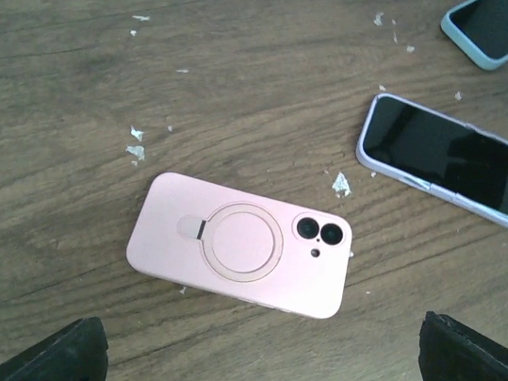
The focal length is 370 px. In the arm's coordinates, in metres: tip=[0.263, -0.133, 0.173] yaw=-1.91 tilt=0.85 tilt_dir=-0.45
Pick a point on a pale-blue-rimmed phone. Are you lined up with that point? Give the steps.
Pale-blue-rimmed phone: pixel (496, 25)
Going straight down, the gripper lands at: (233, 353)
Error right in the image ≈ 0.262 m
Error up in the image ≈ 0.310 m
Image right, in the arm's axes = (cos(yaw), sin(yaw)) = (cos(-1.91), sin(-1.91)) = (-0.333, -0.943)
Image up, in the arm's axes = (-sin(yaw), cos(yaw)) = (0.943, -0.333)
Move = error right × image right + error up × image up = 0.262 × (-0.333, -0.943) + 0.310 × (0.943, -0.333) = (0.205, -0.350) m
Goal = tip + move = (0.263, -0.133) + (0.205, -0.350) = (0.468, -0.483) m
Distance to move = √(0.205² + (-0.350)²) = 0.406 m
Lined up (within 0.02 m)? 0.406 ≥ 0.02, so no
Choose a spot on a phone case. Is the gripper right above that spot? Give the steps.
Phone case: pixel (366, 160)
Going straight down, the gripper lands at: (233, 353)
Error right in the image ≈ 0.104 m
Error up in the image ≈ 0.145 m
Image right, in the arm's axes = (cos(yaw), sin(yaw)) = (cos(-1.91), sin(-1.91)) = (-0.333, -0.943)
Image up, in the arm's axes = (-sin(yaw), cos(yaw)) = (0.943, -0.333)
Move = error right × image right + error up × image up = 0.104 × (-0.333, -0.943) + 0.145 × (0.943, -0.333) = (0.102, -0.146) m
Goal = tip + move = (0.263, -0.133) + (0.102, -0.146) = (0.365, -0.279) m
Distance to move = √(0.102² + (-0.146)²) = 0.178 m
Lined up (within 0.02 m)? 0.178 ≥ 0.02, so no
